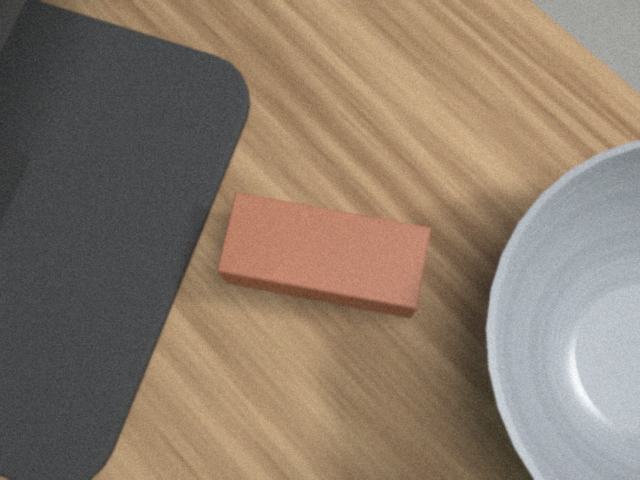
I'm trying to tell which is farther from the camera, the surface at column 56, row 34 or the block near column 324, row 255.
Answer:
surface at column 56, row 34
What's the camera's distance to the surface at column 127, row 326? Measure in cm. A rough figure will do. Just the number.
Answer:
32
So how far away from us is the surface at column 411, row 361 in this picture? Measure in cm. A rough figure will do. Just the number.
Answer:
32
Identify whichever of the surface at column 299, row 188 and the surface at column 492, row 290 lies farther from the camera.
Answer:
surface at column 299, row 188
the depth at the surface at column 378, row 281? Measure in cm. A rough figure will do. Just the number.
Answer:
30
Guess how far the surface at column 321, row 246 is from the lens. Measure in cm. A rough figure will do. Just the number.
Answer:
31
